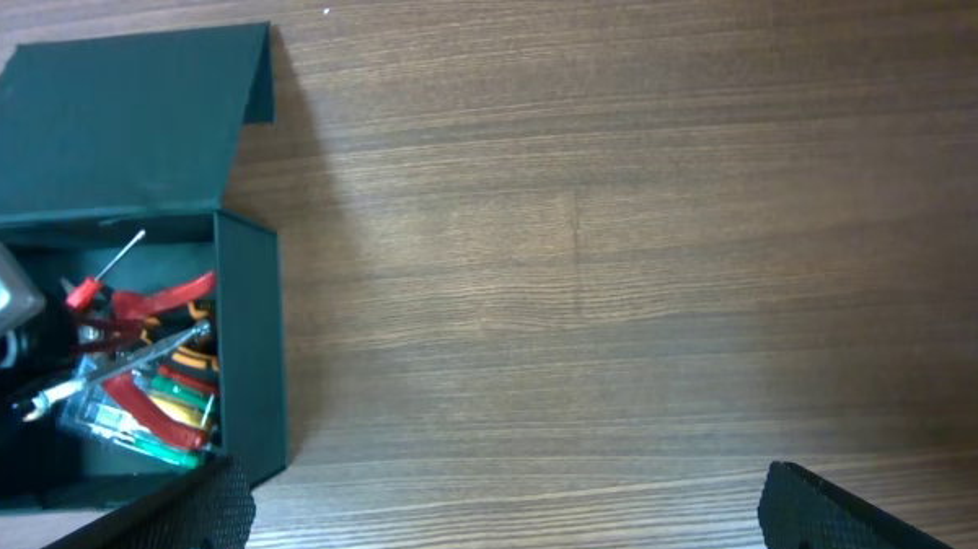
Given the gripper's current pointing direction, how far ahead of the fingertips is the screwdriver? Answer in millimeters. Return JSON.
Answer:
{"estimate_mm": 253}
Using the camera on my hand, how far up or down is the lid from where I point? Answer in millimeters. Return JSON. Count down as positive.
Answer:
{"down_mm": -34}
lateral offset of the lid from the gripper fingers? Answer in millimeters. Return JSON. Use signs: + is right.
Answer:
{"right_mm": -272}
